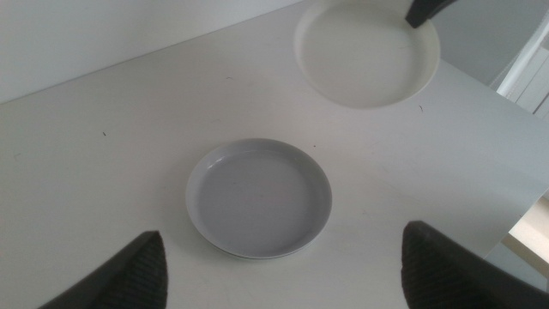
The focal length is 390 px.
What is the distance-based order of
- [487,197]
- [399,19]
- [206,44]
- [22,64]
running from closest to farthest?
[399,19] < [487,197] < [22,64] < [206,44]

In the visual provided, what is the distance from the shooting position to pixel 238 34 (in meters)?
0.775

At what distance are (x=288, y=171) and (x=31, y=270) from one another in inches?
12.59

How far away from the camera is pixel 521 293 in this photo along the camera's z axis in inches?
2.97

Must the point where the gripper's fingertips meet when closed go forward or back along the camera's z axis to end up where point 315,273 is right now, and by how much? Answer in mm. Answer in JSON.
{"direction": "forward", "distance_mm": 322}

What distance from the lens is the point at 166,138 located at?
56.7cm

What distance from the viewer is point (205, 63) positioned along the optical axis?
70.3 cm

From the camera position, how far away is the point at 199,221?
1.520 ft

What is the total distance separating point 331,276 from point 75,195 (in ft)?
1.082

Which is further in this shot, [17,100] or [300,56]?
[17,100]

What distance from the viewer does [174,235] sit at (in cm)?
46.1

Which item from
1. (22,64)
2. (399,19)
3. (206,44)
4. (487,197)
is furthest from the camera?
(206,44)

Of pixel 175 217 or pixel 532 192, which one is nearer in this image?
pixel 175 217

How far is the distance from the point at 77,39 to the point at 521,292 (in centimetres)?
66.3

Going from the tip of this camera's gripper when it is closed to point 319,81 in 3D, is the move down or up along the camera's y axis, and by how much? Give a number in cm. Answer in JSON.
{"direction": "up", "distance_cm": 11.7}

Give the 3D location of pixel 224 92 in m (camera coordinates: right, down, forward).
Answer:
(-0.091, -0.108, 0.650)

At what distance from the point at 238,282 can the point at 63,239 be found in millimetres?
210

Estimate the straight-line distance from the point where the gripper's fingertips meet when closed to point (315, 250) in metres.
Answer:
0.354

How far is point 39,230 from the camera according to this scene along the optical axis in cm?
45.3

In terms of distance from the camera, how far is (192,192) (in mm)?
489

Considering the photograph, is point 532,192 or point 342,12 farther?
point 532,192

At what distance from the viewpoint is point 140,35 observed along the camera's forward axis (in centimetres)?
65.9

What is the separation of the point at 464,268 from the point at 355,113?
1.858 ft

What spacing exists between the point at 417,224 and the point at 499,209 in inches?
19.15

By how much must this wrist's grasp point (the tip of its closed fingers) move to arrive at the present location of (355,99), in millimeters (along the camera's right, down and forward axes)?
(83, -93, 319)

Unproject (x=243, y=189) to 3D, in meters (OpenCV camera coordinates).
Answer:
(-0.046, 0.043, 0.507)

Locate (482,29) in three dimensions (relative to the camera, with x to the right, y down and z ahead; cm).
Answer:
(41.4, -25.8, 79.1)
